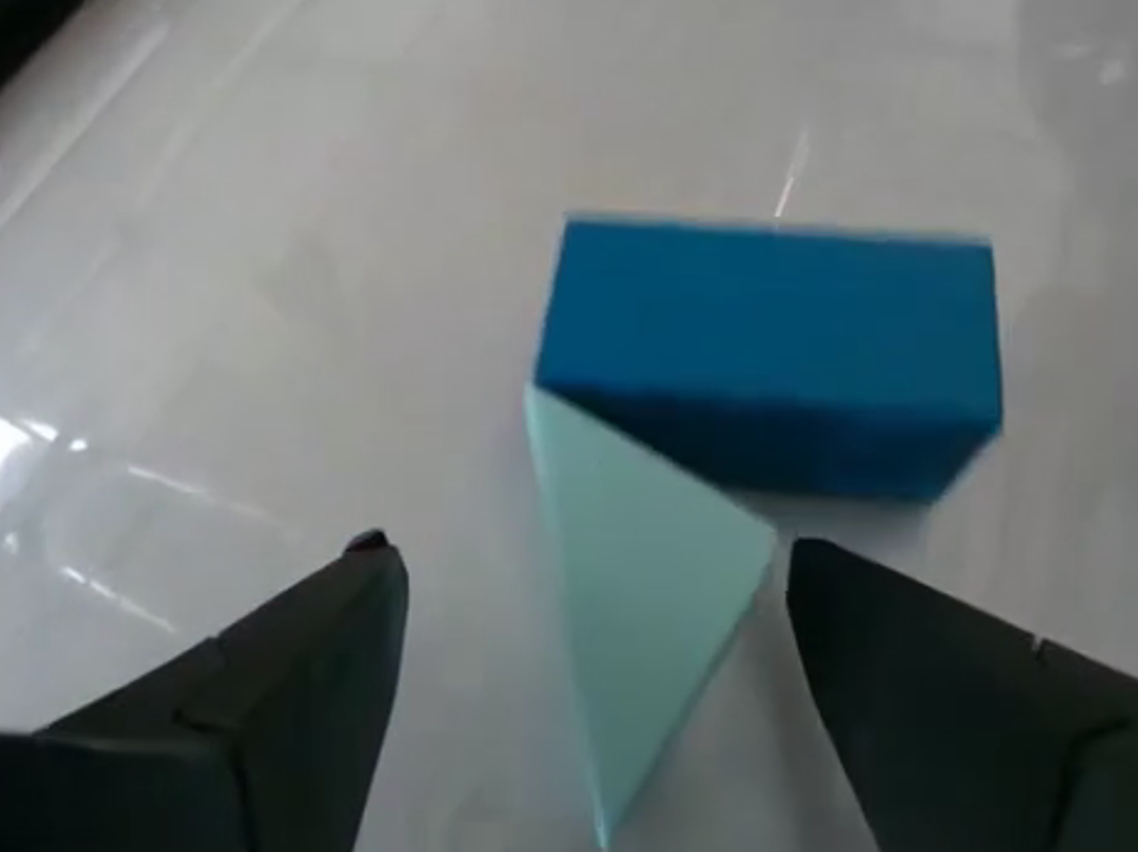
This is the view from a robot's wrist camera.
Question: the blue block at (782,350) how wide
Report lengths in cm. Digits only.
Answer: 3.7

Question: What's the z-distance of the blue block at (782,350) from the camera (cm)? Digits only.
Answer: 9.9

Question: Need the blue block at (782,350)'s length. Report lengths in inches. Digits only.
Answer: 2.2

